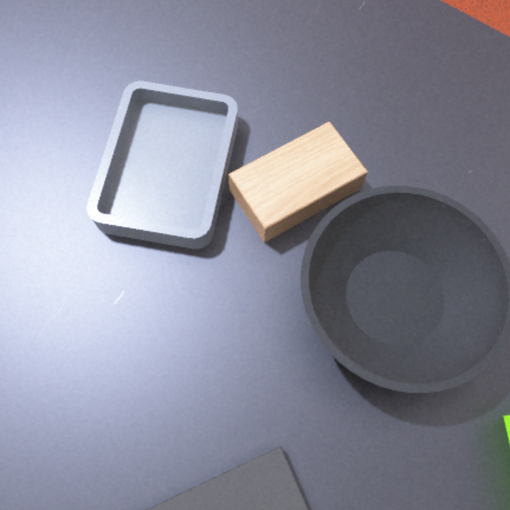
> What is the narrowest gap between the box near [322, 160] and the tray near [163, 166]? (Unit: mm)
4
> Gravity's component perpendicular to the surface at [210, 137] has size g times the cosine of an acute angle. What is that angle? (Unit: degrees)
0
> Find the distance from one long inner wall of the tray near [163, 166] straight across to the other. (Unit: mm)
65
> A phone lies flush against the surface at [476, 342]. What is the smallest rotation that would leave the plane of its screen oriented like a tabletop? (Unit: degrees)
51
